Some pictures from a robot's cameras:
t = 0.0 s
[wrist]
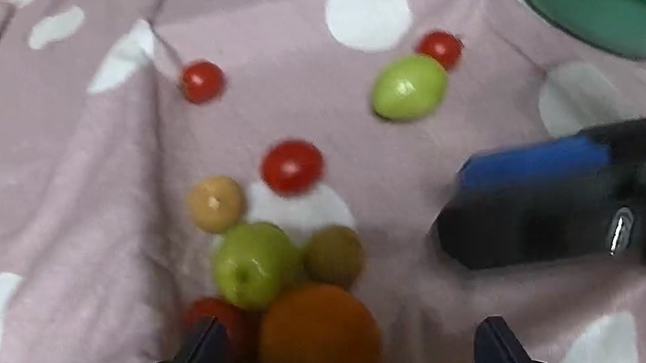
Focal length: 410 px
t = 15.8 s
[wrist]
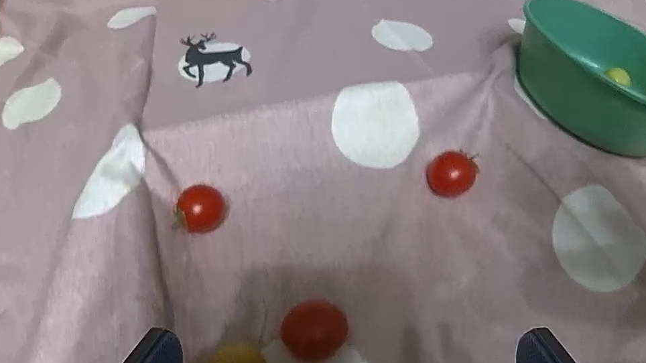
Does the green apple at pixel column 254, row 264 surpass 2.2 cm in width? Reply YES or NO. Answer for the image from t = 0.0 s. YES
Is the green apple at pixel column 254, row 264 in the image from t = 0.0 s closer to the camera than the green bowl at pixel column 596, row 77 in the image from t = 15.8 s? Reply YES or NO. YES
